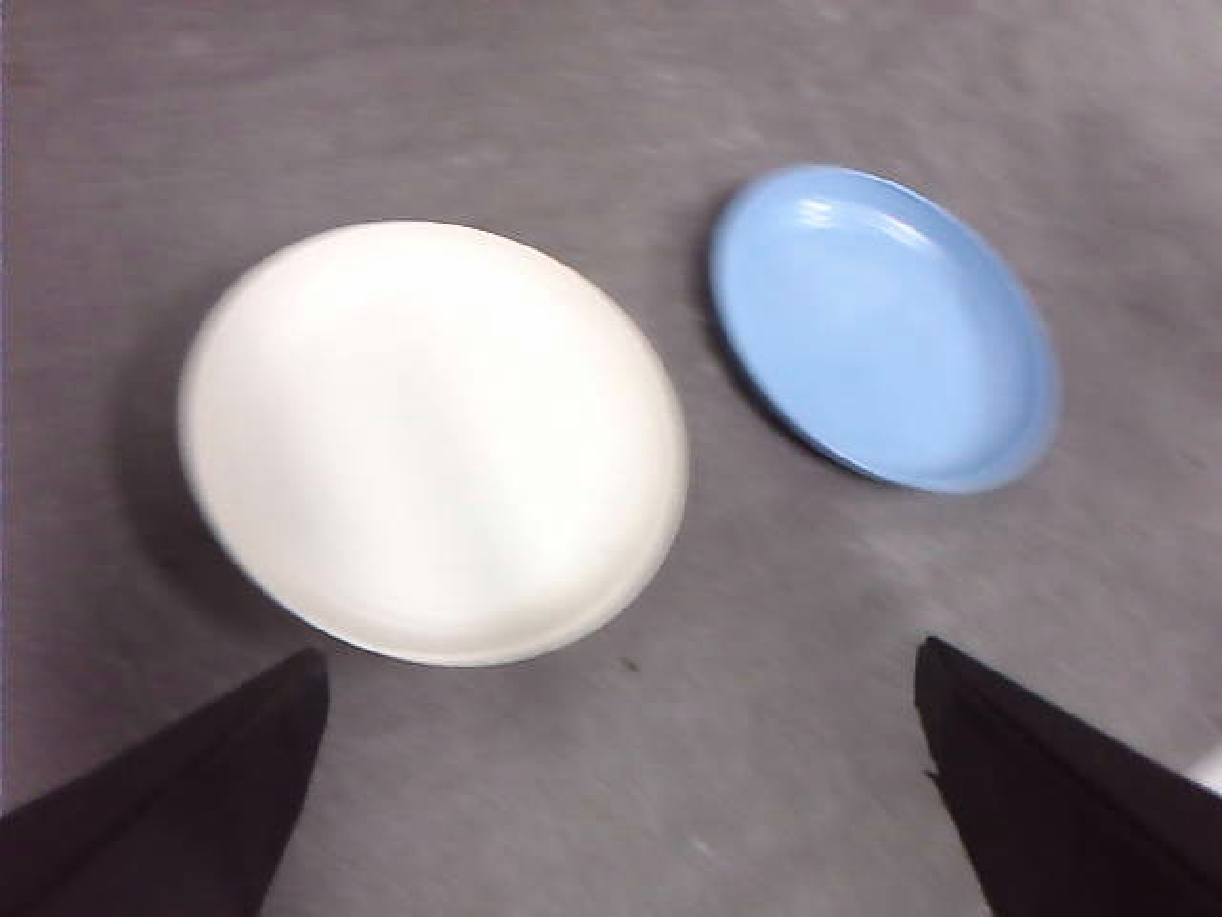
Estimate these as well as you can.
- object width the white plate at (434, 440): 0.212 metres
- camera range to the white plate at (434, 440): 0.382 metres
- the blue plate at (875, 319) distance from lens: 0.495 metres
